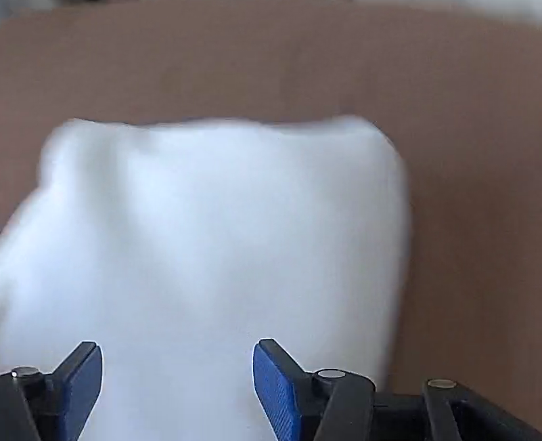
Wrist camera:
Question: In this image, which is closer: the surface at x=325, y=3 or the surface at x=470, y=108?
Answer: surface at x=470, y=108

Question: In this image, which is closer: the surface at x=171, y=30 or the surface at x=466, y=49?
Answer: surface at x=466, y=49

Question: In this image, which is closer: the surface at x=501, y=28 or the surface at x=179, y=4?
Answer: surface at x=501, y=28

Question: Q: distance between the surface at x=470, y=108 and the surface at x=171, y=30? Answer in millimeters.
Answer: 369

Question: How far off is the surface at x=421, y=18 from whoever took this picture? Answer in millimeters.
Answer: 506

